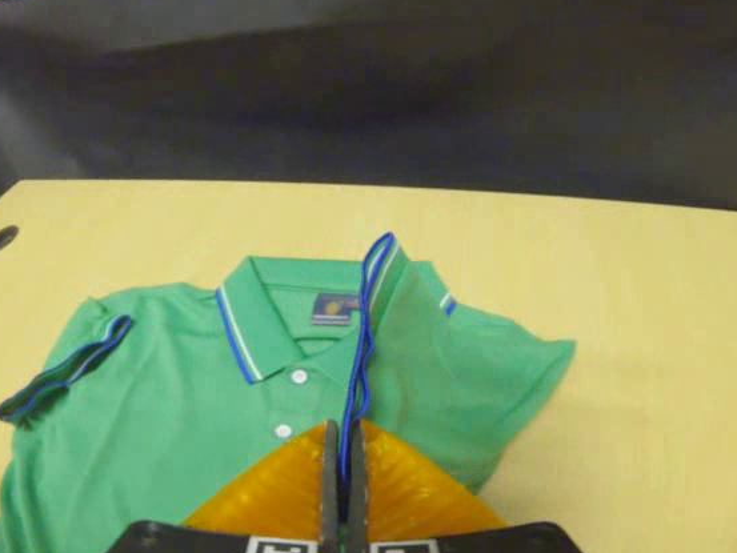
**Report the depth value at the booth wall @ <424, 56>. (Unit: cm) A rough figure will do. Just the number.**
32

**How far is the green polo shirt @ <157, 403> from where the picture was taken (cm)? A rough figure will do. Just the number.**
24

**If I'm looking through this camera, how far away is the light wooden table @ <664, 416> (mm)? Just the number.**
213

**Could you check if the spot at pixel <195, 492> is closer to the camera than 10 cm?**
No

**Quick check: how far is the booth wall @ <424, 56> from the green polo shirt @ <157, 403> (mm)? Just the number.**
369

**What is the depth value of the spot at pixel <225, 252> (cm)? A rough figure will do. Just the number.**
35

